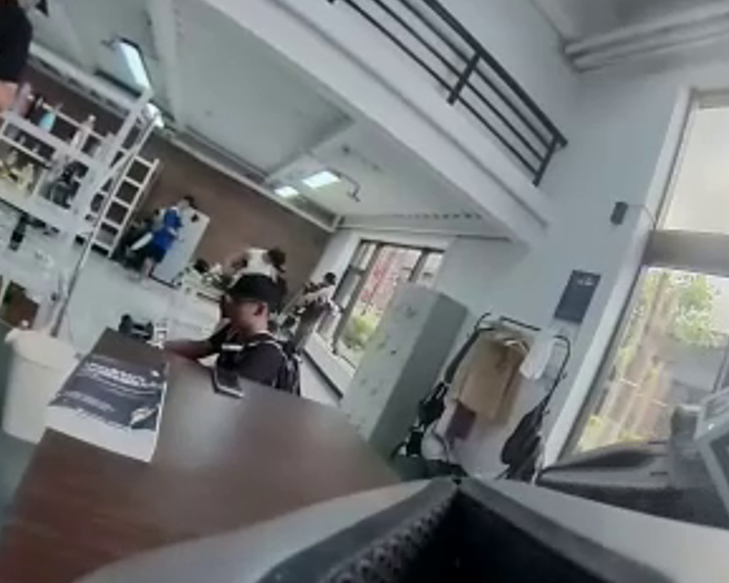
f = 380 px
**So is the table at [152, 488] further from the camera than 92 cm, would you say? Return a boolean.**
false

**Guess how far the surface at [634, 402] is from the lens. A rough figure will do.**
approx. 239 cm

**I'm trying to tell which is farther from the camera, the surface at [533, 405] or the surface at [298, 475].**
the surface at [533, 405]

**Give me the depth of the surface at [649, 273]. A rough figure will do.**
approx. 264 cm

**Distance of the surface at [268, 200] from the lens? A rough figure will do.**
approx. 696 cm

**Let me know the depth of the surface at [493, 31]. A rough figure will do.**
approx. 311 cm

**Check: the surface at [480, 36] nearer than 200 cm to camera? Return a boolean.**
false

